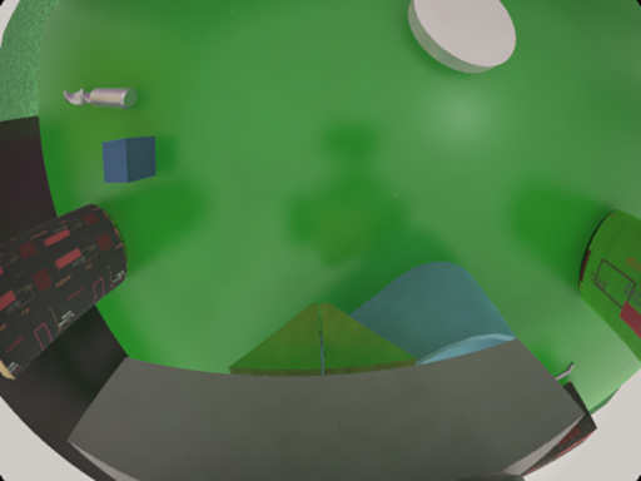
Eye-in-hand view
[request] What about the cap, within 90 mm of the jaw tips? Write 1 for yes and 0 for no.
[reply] 0
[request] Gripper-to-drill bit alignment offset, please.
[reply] left: 123 mm, up: 112 mm
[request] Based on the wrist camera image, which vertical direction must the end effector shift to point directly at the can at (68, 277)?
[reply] up
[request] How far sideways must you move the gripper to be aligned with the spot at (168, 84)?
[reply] left: 78 mm
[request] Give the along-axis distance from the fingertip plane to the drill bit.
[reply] 20 mm
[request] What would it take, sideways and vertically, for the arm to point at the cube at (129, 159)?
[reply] left: 92 mm, up: 70 mm
